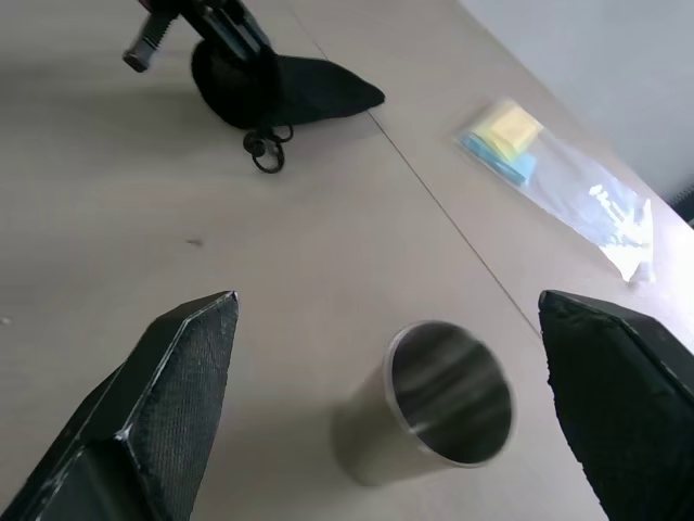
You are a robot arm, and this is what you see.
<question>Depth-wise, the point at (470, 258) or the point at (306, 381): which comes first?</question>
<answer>the point at (306, 381)</answer>
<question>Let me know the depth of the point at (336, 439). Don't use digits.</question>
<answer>twenty-two centimetres</answer>
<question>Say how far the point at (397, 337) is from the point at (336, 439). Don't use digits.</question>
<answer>seven centimetres</answer>
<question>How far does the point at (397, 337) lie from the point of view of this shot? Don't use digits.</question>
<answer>nineteen centimetres</answer>
